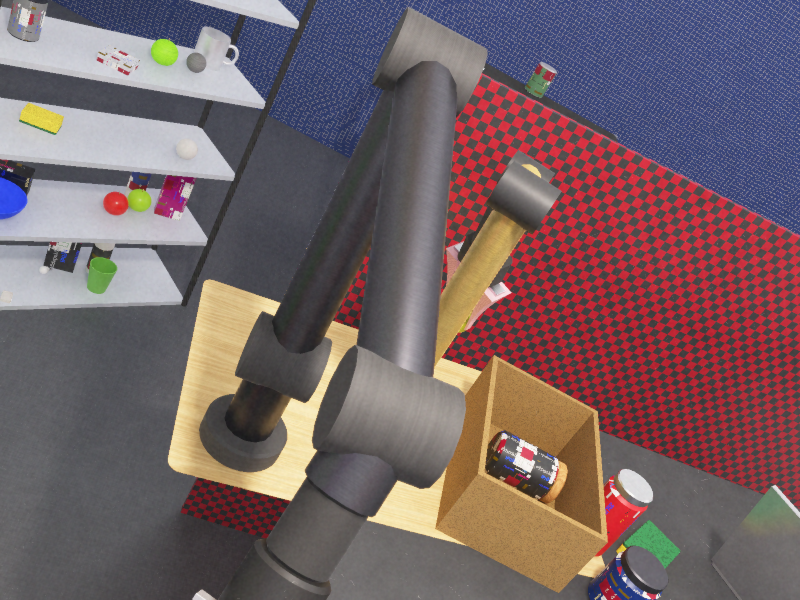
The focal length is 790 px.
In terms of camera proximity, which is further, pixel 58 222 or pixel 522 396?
pixel 58 222

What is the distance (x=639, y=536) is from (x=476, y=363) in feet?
2.090

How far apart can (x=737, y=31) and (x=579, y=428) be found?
325.9 centimetres

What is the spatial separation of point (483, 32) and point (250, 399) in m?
3.439

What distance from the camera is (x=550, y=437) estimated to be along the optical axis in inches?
52.96

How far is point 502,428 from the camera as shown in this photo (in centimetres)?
135.4

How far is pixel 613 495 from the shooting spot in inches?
45.45

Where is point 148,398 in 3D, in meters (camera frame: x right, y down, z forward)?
(-0.746, 0.292, 2.336)

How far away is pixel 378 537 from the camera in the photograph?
1036 mm

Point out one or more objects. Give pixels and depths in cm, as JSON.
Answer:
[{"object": "jar", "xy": [525, 467], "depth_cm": 119.9}]

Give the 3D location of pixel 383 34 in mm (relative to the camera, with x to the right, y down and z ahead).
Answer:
(-86, -1378, 4085)

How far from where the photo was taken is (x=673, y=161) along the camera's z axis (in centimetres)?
421.5

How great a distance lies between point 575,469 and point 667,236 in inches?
24.58

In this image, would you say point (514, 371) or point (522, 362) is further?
point (522, 362)

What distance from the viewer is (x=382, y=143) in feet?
2.749

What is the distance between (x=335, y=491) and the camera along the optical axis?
587 mm

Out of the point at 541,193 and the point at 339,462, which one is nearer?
the point at 339,462

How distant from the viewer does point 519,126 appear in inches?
59.17
